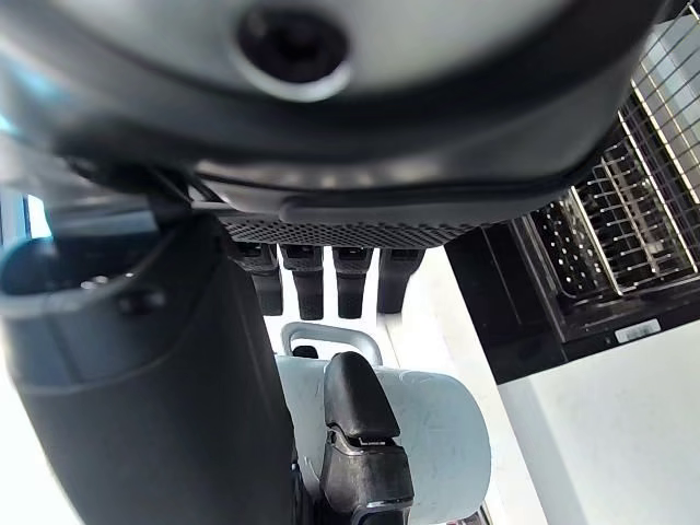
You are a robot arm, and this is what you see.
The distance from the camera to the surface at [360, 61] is 0.042 metres.
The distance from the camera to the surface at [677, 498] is 0.335 metres.
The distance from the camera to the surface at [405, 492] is 0.105 metres.
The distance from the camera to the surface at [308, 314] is 0.167 metres.
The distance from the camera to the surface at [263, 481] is 0.065 metres.
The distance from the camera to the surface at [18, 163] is 0.049 metres.
